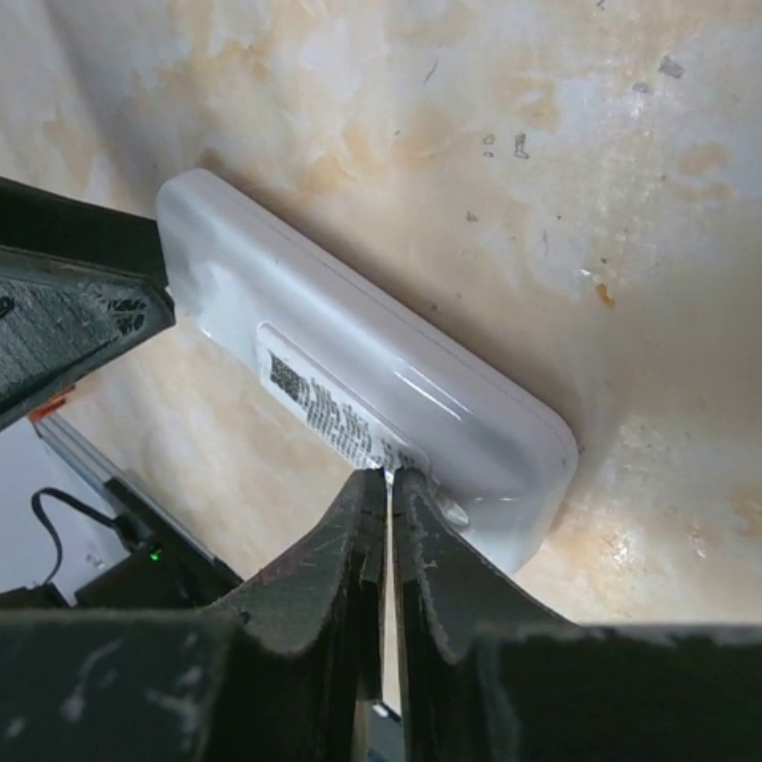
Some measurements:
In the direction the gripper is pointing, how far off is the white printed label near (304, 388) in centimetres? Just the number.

2.5

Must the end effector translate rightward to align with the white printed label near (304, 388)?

Nope

